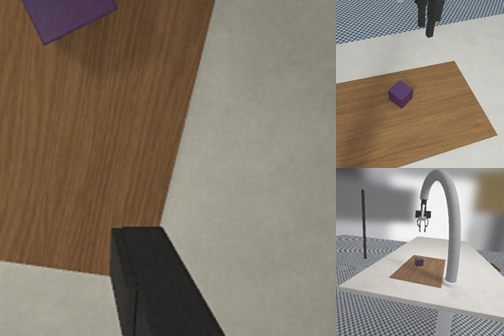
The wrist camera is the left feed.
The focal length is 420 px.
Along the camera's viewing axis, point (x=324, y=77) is 0.363 m out.
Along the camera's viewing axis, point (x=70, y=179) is 0.345 m out.
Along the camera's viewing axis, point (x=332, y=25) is 0.348 m out.
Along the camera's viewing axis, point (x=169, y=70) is 0.329 m out.
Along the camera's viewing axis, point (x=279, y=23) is 0.337 m out.
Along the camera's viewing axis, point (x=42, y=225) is 0.355 m out.
